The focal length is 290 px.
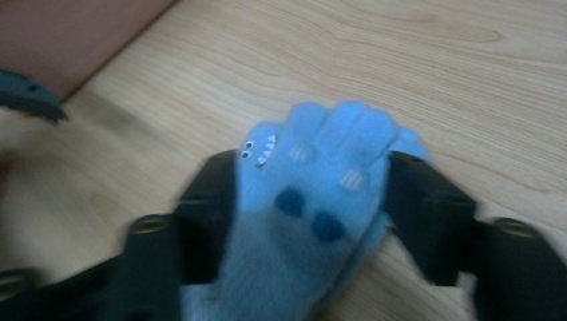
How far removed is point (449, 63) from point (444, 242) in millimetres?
152

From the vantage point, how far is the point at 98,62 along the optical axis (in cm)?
22.2

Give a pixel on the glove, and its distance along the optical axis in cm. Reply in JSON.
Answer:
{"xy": [314, 201], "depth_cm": 10.7}

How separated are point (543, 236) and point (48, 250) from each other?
216mm

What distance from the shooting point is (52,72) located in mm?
199

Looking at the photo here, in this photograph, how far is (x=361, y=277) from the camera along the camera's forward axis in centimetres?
13.2

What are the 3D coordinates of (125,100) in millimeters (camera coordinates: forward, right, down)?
(208, -114, -43)

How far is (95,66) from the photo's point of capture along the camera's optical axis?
222 millimetres

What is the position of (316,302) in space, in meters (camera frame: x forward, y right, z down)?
(0.087, 0.010, 0.043)

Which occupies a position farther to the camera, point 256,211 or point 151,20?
point 151,20

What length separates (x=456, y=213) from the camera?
0.219 ft

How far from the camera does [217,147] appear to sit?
0.177 metres

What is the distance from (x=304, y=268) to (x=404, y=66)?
15.0 cm

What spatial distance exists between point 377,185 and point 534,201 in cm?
8.5

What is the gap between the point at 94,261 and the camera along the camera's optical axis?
155mm

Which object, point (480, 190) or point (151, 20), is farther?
point (151, 20)

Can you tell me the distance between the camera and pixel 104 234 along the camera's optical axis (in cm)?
16.2

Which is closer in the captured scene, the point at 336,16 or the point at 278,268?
the point at 278,268
